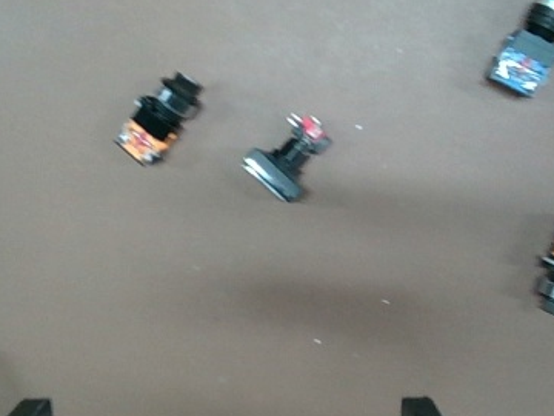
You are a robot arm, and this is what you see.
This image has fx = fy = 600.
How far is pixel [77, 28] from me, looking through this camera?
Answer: The camera is 49 centimeters from pixel [77, 28].
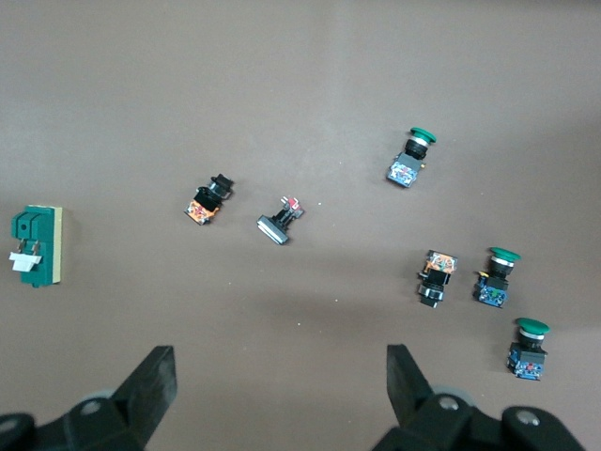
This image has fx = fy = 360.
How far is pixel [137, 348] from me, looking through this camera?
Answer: The camera is 57 centimeters from pixel [137, 348].
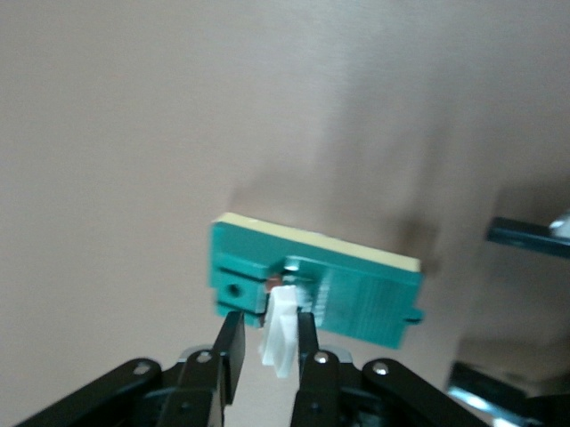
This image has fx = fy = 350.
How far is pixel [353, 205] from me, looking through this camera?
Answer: The camera is 19 centimeters from pixel [353, 205].
